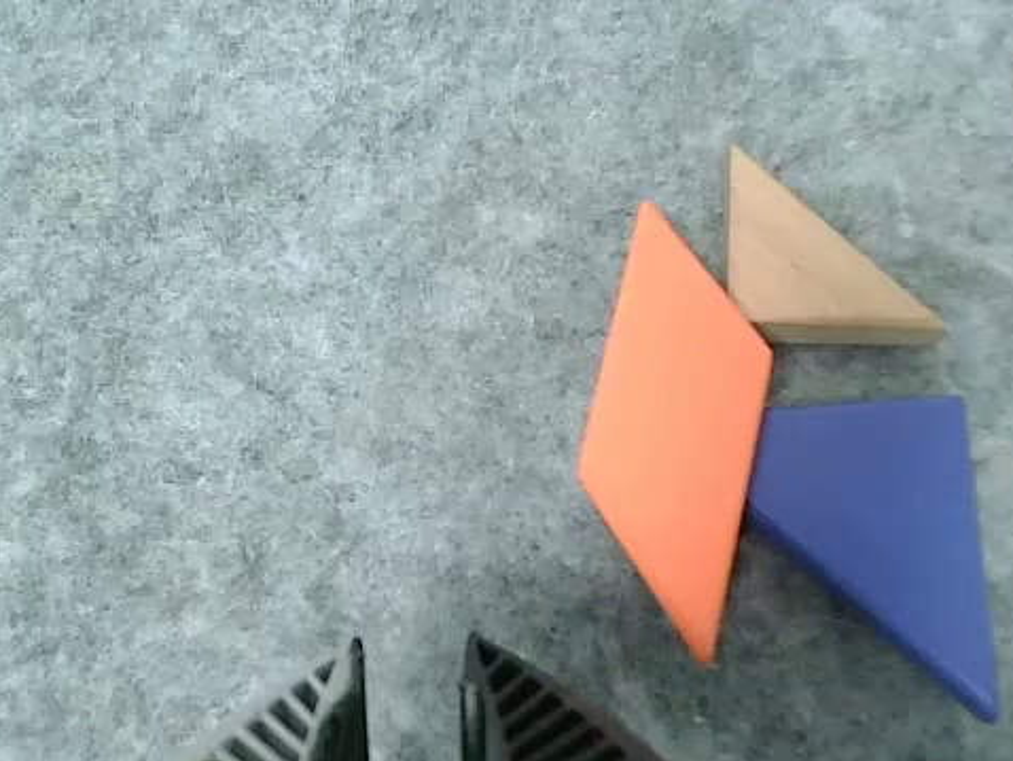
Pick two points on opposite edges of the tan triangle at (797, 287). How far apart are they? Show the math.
Actual span ≈ 1.9 cm
Edge pixels: (761, 330), (841, 236)
Apparent span = √((841 − 761)² + (330 − 236)²) = 123 px
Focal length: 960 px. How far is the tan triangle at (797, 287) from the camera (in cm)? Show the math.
Distance = focal length × actual span / apparent span = 960 × 1.9 / 123 = 14.8 cm
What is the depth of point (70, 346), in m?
0.181
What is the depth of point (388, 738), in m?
0.157
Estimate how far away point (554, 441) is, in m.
0.159
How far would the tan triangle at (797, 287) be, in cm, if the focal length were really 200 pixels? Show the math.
Distance = focal length × actual span / apparent span = 200 × 1.9 / 123 = 3.1 cm
